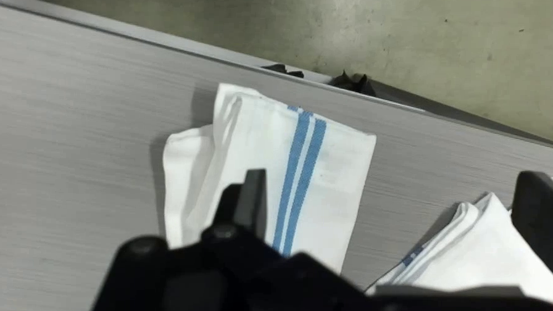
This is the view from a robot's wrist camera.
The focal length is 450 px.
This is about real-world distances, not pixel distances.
need distance the spot at pixel <284, 45> to the spot at pixel <174, 191>
Approx. 941 mm.

Could you check if the spot at pixel <546, 2> is closer to the camera than 2000 mm?
Yes.

Which is the far one, the spot at pixel <168, 84> or the spot at pixel <151, 295>?
The spot at pixel <168, 84>.

I need to know if the spot at pixel <301, 160> is closer than 900 mm to the camera.
Yes.

How far off is the spot at pixel <513, 120> from whoever took this picture?
Approx. 1332 mm.

Which one is more distant from the lens: the spot at pixel <284, 45> or the spot at pixel <174, 191>?
The spot at pixel <284, 45>.

